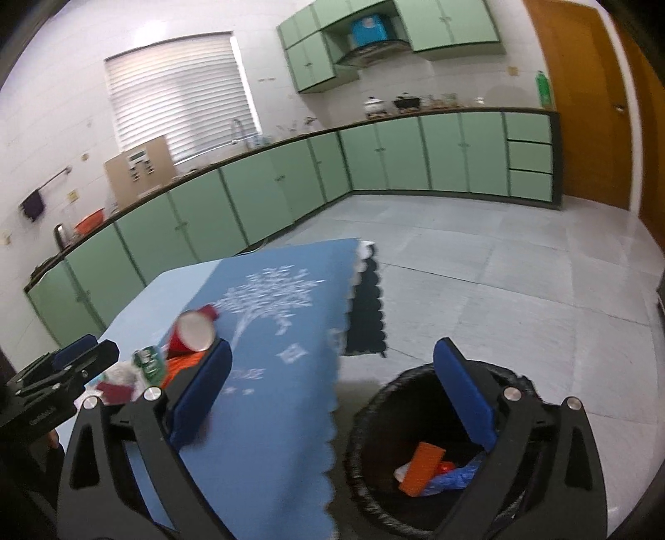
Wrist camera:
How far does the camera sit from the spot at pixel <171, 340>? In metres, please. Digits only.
0.257
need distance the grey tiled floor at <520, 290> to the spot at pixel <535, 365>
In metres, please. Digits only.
0.394
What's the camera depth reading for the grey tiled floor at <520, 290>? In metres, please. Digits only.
0.880
